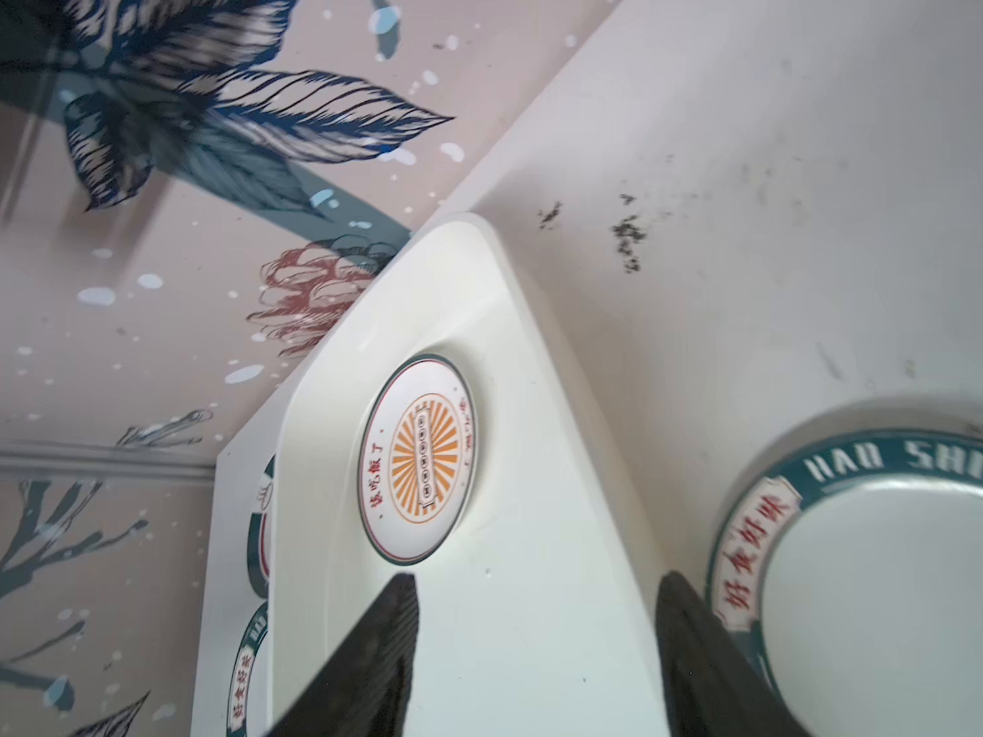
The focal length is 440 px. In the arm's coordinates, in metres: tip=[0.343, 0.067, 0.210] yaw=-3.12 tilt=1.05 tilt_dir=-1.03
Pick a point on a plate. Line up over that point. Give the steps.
Plate: at (939, 586)
Going straight down, the gripper lands at: (771, 557)
Offset right in the image ~ 0.063 m
Offset up in the image ~ -0.010 m
Image right, in the arm's axes = (cos(yaw), sin(yaw)) = (cos(-3.12), sin(-3.12)) = (-1.000, -0.022)
Image up, in the arm's axes = (-sin(yaw), cos(yaw)) = (0.022, -1.000)
Move = offset right * image right + offset up * image up = 0.063 * (-1.000, -0.022) + (-0.010) * (0.022, -1.000) = (-0.063, 0.009) m
Goal = tip + move = (0.343, 0.067) + (-0.063, 0.009) = (0.280, 0.076) m
Length of the move = sqrt((-0.063)**2 + 0.009**2) = 0.064 m
Already lined up (within 0.02 m)? 0.064 >= 0.02, so no
